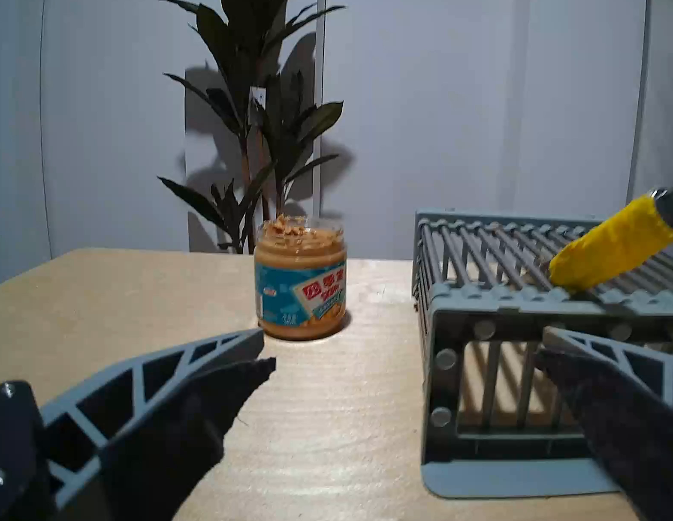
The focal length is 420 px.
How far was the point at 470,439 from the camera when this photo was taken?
0.208 m

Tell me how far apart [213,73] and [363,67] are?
0.585 meters

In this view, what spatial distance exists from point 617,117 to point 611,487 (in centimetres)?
170.9

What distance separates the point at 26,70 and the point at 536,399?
2.262 metres

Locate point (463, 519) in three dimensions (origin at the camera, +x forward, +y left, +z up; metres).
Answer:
(0.177, -0.053, -0.117)

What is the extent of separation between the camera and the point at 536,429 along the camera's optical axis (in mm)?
210

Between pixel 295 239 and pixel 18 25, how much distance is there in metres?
2.052

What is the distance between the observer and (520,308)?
0.183 m

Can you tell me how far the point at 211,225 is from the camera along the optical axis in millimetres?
1705

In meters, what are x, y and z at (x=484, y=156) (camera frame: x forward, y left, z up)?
(1.697, -0.626, 0.445)

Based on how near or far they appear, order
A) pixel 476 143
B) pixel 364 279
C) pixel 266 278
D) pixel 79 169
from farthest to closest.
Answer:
1. pixel 79 169
2. pixel 476 143
3. pixel 364 279
4. pixel 266 278

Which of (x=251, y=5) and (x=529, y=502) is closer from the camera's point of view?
(x=529, y=502)

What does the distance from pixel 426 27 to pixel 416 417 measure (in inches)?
67.47

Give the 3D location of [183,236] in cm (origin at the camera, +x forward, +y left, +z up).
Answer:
(191.7, 68.2, 10.0)

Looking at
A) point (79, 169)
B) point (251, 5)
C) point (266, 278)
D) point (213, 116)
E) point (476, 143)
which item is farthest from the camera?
point (79, 169)

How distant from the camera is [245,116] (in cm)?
140.2

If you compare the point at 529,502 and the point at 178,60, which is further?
the point at 178,60

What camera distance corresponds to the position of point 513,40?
5.026 ft

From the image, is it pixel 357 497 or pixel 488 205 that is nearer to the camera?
pixel 357 497

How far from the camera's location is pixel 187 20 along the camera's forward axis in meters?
1.645

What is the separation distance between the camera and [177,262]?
1.738 feet

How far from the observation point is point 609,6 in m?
1.296

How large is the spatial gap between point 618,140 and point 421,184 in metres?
0.837
